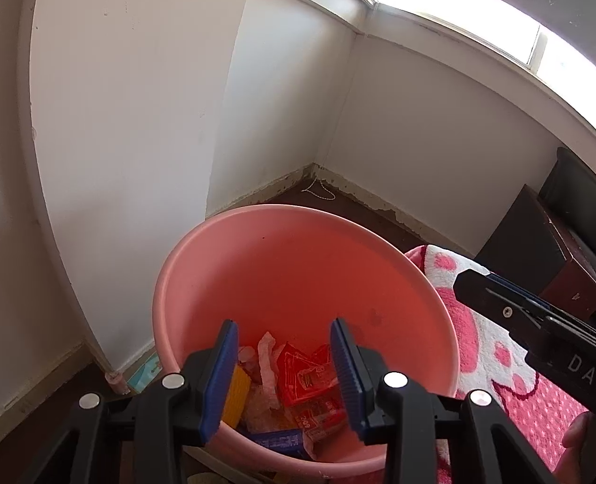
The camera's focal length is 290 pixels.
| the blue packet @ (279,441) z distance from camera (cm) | 21.6 |
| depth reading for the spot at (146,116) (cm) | 28.2 |
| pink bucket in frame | true |
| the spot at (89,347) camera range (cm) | 48.3 |
